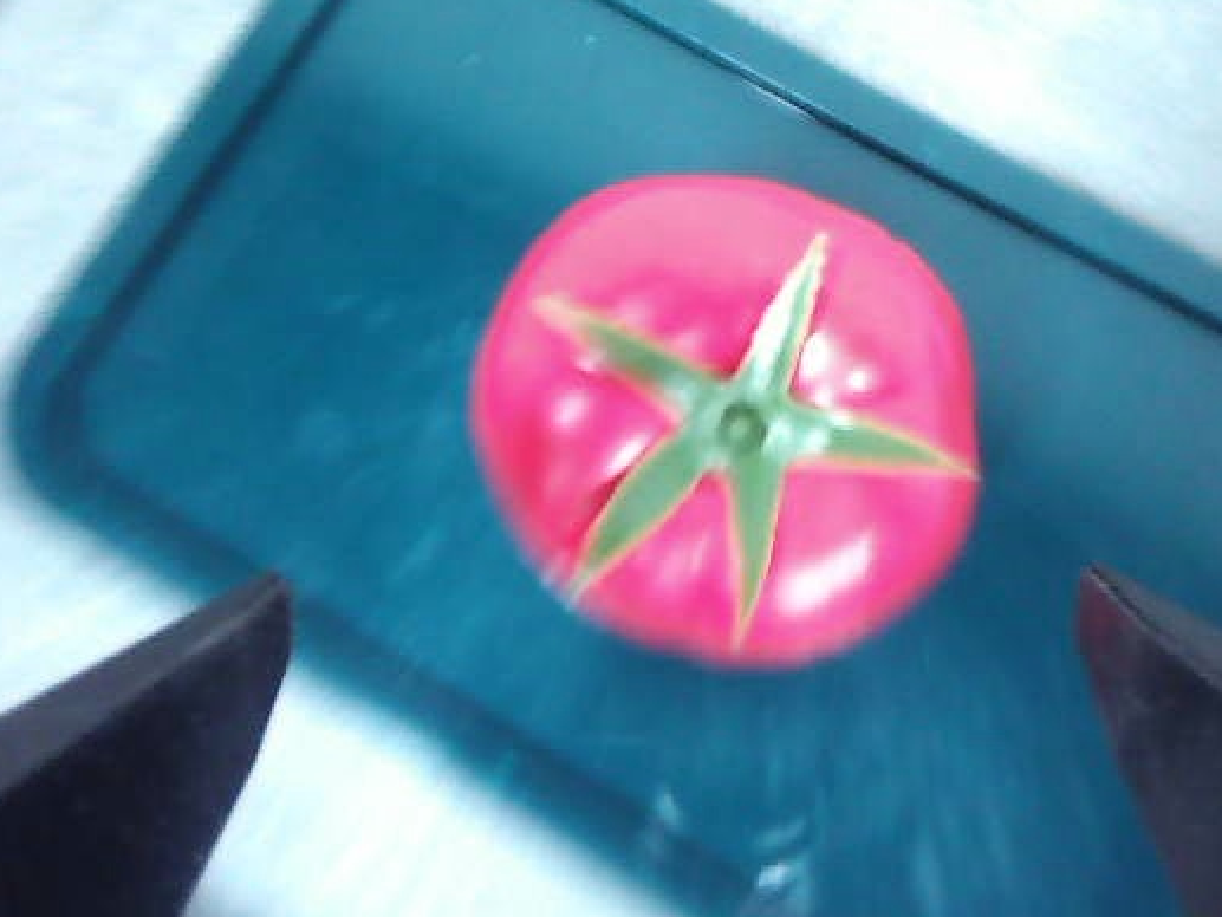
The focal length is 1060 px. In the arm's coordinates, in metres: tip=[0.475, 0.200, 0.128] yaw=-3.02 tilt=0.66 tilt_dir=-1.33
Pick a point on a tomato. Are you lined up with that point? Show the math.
Tomato: at (724, 419)
Where the gripper would land, going straight down: (706, 614)
Offset right in the image ≈ 0.003 m
Offset up in the image ≈ 0.026 m
Image right, in the arm's axes = (cos(yaw), sin(yaw)) = (cos(-3.02), sin(-3.02)) = (-0.993, -0.121)
Image up, in the arm's axes = (-sin(yaw), cos(yaw)) = (0.121, -0.993)
Move = offset right × image right + offset up × image up = 0.003 × (-0.993, -0.121) + 0.026 × (0.121, -0.993) = (0.000, -0.026) m
New position = tip + move = (0.475, 0.200) + (0.000, -0.026) = (0.475, 0.174) m
Distance to move = √(0.000² + (-0.026)²) = 0.026 m
Lined up (within 0.02 m)? 0.026 ≥ 0.02, so no
